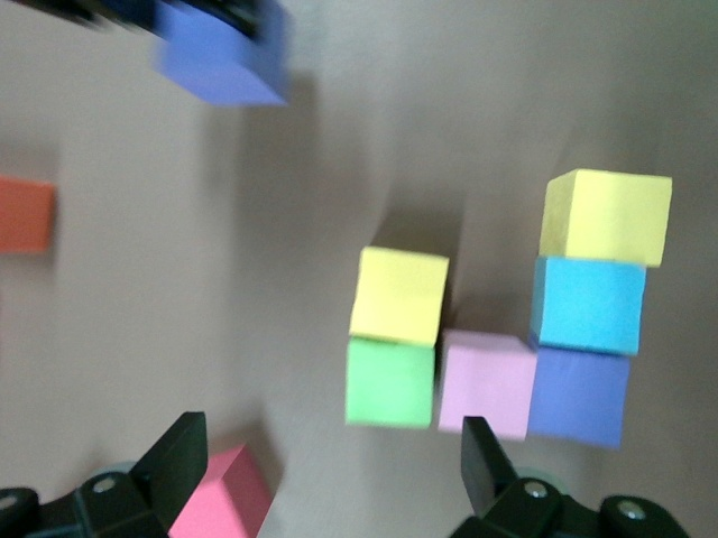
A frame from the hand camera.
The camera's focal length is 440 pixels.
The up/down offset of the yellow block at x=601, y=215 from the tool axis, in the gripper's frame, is 9 cm up.
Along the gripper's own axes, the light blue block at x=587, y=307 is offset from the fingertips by 16 cm right, 3 cm up and 13 cm forward.
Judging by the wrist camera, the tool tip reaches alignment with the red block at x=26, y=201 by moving up.
